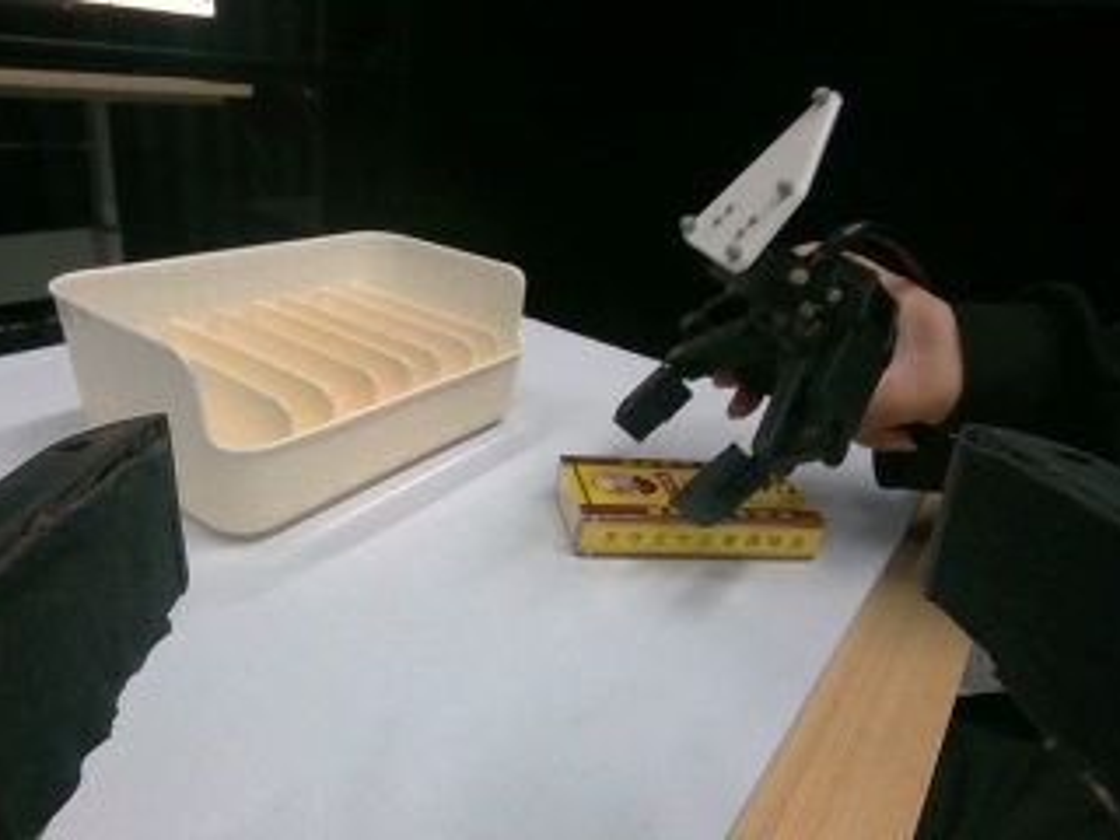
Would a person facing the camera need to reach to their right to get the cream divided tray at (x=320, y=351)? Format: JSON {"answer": "yes"}
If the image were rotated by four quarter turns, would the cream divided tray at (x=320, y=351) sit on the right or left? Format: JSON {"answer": "left"}
